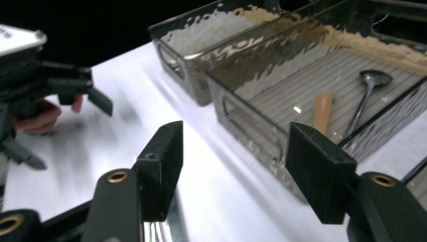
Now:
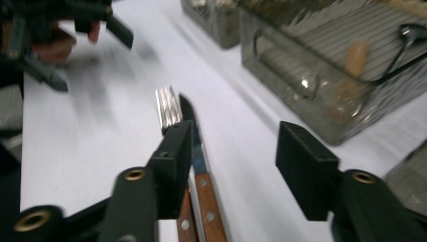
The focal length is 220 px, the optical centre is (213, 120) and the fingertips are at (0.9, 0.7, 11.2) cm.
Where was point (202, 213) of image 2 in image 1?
out of view
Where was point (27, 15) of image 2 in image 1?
[10, 100]
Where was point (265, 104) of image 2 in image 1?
[241, 162]
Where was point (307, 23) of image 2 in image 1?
[277, 75]
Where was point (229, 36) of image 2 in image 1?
[204, 93]
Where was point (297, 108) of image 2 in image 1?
[271, 166]
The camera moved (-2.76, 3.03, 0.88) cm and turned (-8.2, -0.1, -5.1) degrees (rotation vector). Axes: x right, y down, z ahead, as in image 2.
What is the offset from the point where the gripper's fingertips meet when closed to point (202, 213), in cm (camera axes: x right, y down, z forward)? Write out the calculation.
In image 1: out of view, so can't triangulate
Depth by eye: about 16.3 cm
Right of the camera = (x - centre x) * depth / focal length = (202 - 213) * 16.3 / 220 = -0.8 cm
Down from the camera = (y - centre y) * depth / focal length = (213 - 120) * 16.3 / 220 = 6.9 cm
Offset = (right, down, depth) - fingertips = (-0.8, 6.9, 16.3) - (0.9, 0.7, 11.2) = (-1.7, 6.2, 5.1) cm
Would closing now pinch that exact spot? no
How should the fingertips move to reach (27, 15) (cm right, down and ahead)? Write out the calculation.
In image 1: (10, 100)
Lens distortion: small
Without the rotation = (10, 100) rotated by (8.2, 0.1, 5.1) degrees = (9, 49)
Parallax in y = 49 - 15 = 34 px
Pixels from centre = 49 - 120 = -71 px
Depth = (focal length * move down - pixels from centre * move ahead) / parallax = (220 * 3.03 - (-71) * 0.88) / 34 = (666.6 - (-62.48)) / 34 = 729.08 / 34 = 21.4 cm
Right of the camera: about -18.2 cm
Down from the camera: about -10.4 cm
Offset = (right, down, depth) - fingertips = (-18.2, -10.4, 21.4) - (0.9, 0.7, 11.2) = (-19.1, -11.1, 10.2) cm
Would closing now pinch that exact spot? no
